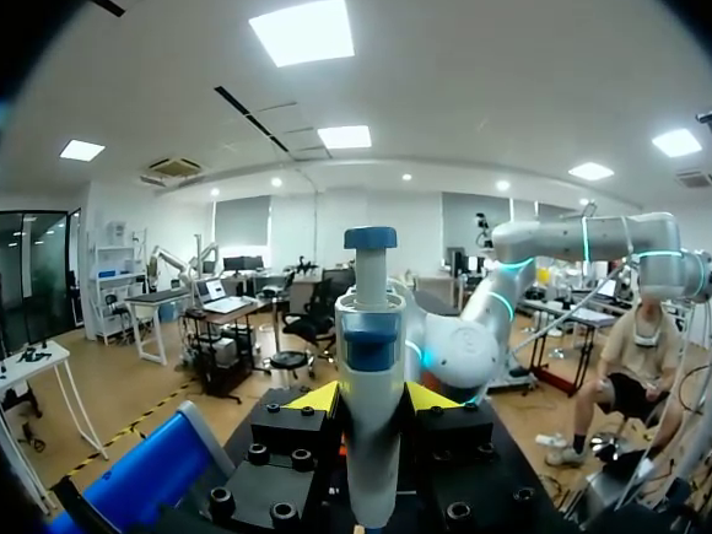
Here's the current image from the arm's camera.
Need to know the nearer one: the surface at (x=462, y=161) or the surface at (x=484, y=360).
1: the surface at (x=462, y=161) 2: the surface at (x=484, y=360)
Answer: 2
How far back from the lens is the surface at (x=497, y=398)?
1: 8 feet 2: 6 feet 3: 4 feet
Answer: 2
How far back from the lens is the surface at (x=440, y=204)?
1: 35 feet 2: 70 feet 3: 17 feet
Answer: 3
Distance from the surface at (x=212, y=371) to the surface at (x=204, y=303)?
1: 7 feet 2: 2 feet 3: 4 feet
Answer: 2
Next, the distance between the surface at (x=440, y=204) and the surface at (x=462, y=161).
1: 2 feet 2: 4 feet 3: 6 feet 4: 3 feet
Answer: 3
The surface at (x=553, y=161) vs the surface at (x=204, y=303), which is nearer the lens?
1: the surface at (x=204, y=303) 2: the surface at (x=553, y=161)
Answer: 1
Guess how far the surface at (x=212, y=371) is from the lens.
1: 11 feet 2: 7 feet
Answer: 2
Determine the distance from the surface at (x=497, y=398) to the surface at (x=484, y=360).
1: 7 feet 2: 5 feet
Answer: 1
